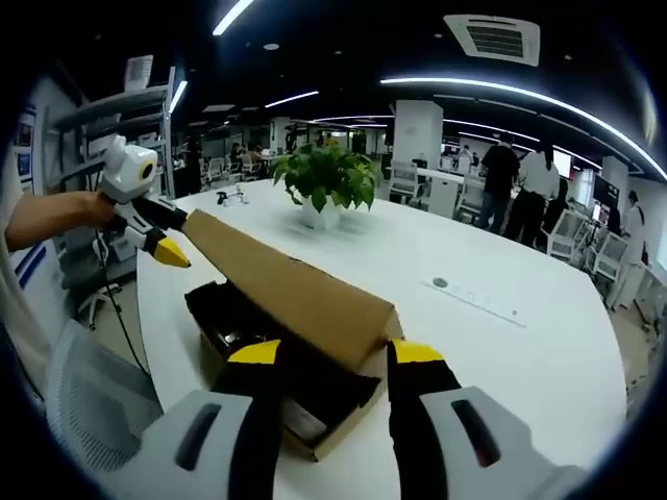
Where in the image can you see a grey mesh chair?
(94, 416)

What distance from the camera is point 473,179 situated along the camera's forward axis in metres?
2.562

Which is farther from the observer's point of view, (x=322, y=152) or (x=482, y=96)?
(x=482, y=96)

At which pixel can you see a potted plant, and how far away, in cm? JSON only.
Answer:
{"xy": [328, 183], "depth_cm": 65.9}

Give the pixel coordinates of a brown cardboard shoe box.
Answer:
(314, 438)

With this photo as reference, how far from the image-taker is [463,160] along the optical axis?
4371 mm

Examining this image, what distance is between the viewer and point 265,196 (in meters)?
1.234

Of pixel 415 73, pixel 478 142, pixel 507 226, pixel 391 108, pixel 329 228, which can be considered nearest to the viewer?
pixel 329 228

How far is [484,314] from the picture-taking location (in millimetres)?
380

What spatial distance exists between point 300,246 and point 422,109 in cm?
562.4

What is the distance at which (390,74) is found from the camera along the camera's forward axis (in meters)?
3.275

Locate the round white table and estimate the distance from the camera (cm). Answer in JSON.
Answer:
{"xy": [500, 333], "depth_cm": 32.1}

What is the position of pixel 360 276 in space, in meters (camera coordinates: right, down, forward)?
(0.061, 0.072, 0.516)

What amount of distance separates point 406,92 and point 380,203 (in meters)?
4.812

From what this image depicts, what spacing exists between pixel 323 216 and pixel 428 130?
5277mm

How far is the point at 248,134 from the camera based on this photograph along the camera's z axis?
581.0 cm

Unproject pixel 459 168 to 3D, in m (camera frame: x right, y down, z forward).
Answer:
(3.025, -1.901, 4.471)

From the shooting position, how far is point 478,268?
1.814ft

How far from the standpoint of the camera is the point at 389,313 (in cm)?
10.1

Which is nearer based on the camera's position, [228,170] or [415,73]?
[415,73]

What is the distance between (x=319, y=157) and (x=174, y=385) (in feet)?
2.128
